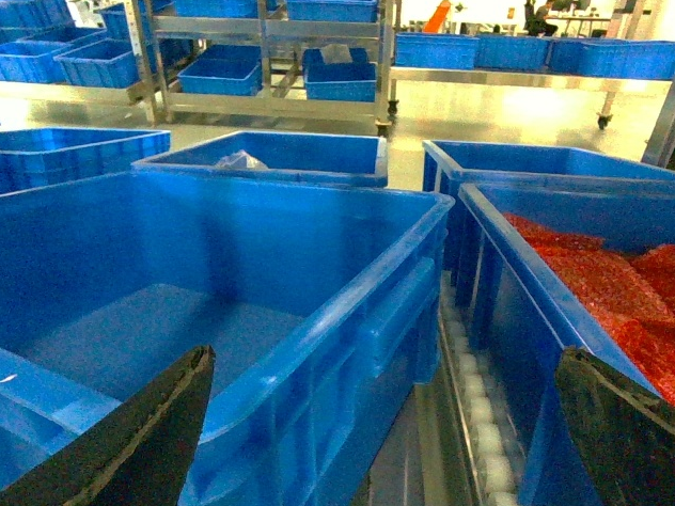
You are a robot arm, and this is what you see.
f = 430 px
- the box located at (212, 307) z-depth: 53.3 cm
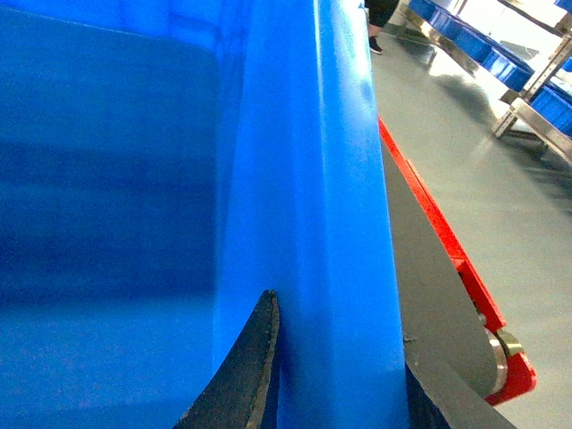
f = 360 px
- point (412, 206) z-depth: 52.4 cm
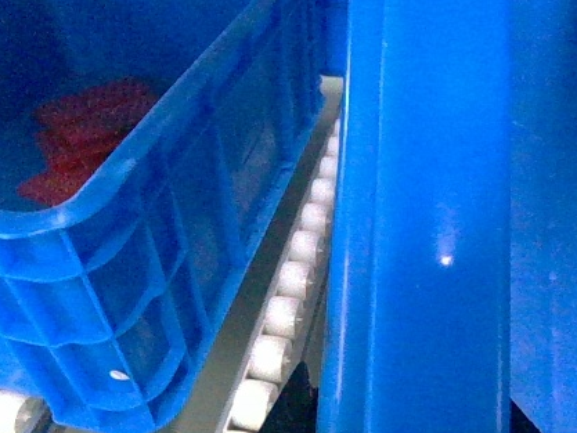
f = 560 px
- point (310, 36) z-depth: 51.4 cm
